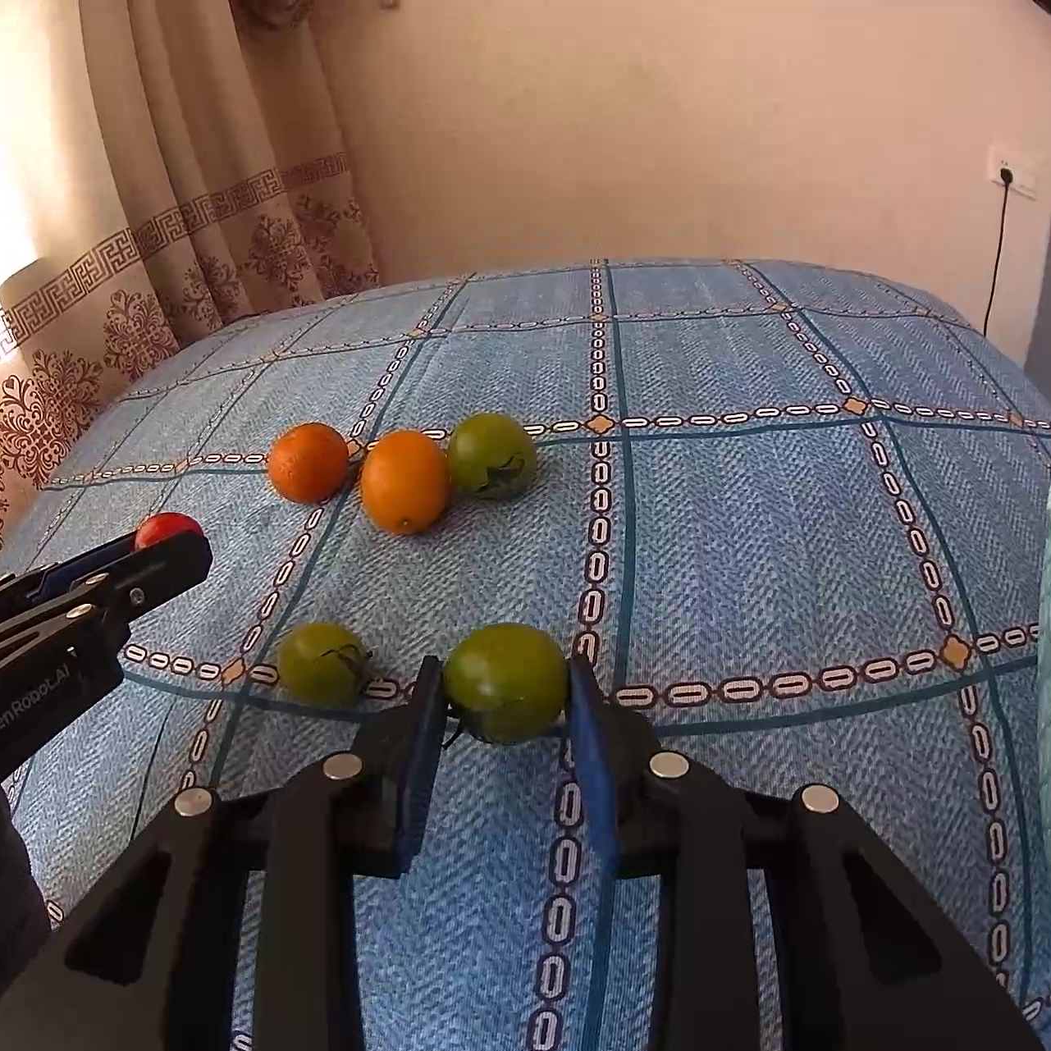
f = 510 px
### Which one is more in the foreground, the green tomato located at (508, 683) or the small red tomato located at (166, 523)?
The green tomato is closer to the camera.

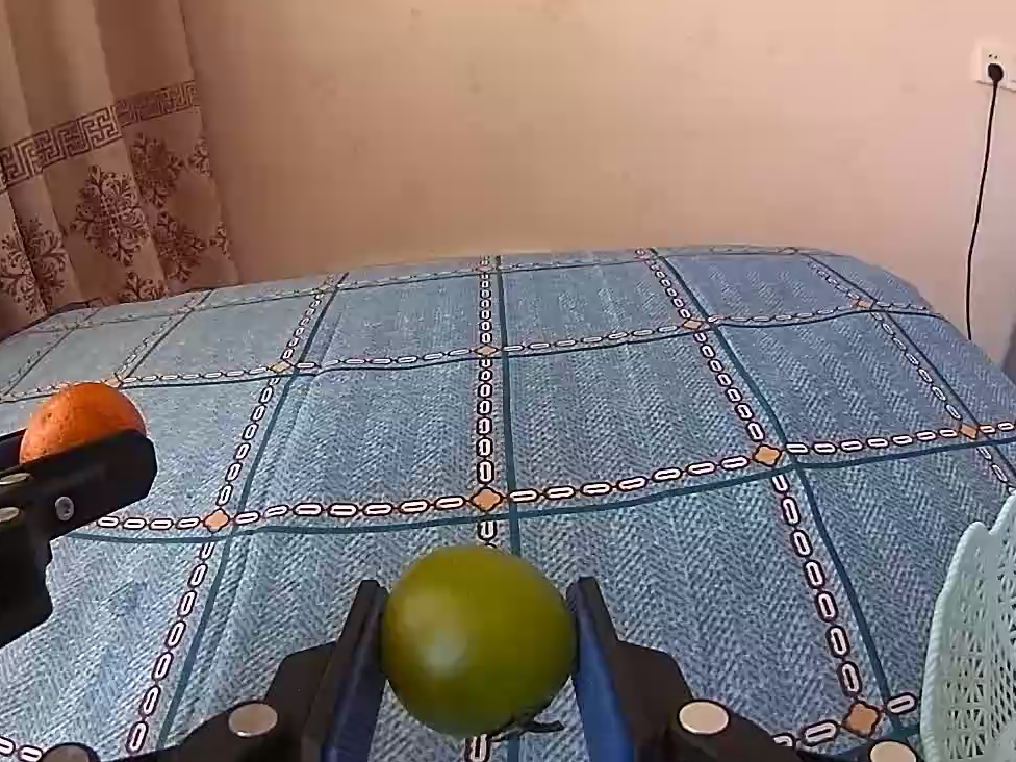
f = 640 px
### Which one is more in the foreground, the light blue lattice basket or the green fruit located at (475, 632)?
The green fruit is closer to the camera.

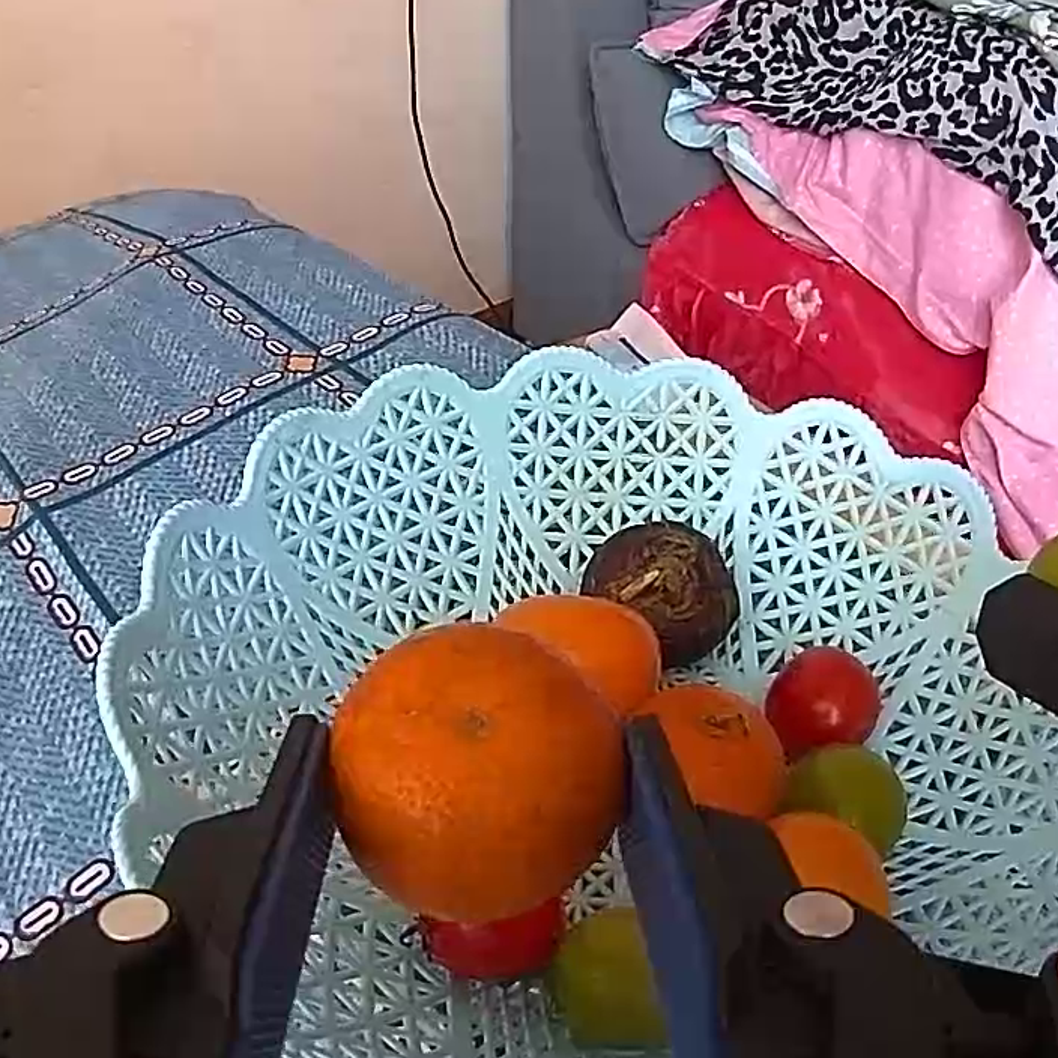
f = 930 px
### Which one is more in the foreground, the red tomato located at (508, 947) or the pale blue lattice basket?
The red tomato is closer to the camera.

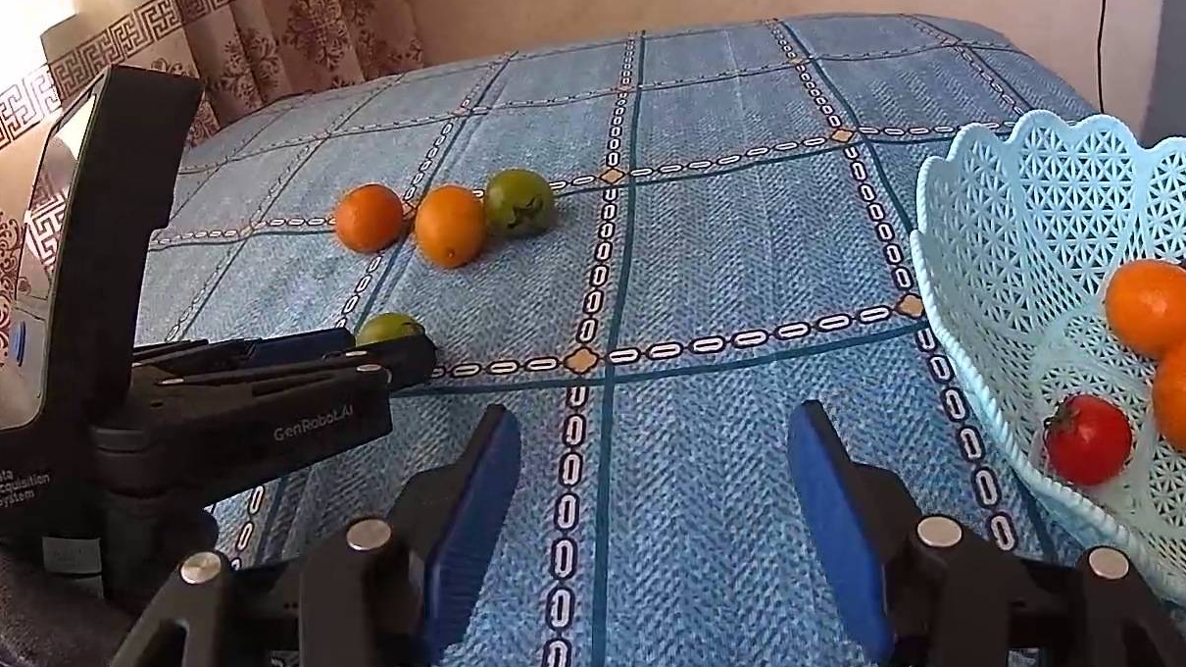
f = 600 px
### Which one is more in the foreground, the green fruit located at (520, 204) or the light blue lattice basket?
The light blue lattice basket is closer to the camera.

